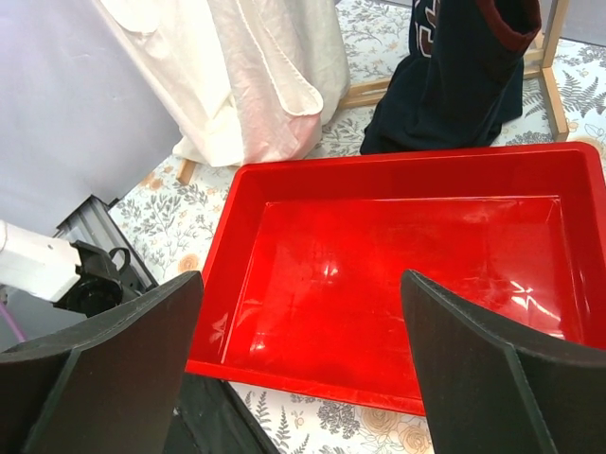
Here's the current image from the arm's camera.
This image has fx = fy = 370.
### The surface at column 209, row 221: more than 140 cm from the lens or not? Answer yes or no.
No.

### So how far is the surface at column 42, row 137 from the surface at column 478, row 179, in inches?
28.1 in.

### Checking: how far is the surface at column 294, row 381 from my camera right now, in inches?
14.3 in.

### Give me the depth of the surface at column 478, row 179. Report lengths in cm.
45.2 cm.

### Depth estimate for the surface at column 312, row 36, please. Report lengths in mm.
511 mm.

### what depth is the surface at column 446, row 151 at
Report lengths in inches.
17.3 in.

